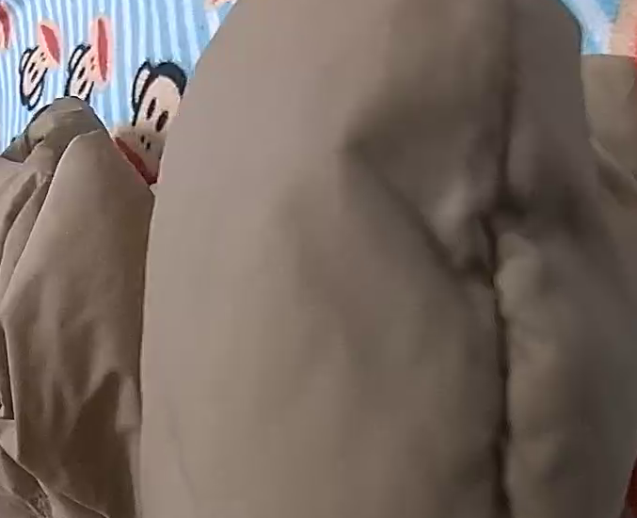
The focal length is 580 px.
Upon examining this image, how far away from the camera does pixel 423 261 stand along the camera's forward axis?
5.1 centimetres

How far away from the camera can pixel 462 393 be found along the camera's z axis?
4.8 centimetres

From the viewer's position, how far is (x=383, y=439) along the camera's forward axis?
4.8 centimetres

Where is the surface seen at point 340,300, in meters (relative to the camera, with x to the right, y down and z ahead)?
(0.002, 0.004, 0.050)

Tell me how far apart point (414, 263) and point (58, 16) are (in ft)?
1.52

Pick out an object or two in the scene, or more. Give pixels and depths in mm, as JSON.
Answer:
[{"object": "jacket", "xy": [376, 326], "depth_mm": 49}]

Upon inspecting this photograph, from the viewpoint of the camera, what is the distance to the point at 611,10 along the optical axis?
0.408 feet

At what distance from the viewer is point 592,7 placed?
0.13 meters

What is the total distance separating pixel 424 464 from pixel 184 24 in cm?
26.5

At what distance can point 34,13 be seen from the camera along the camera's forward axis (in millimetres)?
436

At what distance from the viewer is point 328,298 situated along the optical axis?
5.0cm

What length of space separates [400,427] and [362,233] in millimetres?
17

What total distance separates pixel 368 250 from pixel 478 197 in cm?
1.2

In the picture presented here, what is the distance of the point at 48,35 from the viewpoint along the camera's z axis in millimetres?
415

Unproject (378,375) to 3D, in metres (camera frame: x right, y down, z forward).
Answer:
(0.005, 0.010, 0.049)
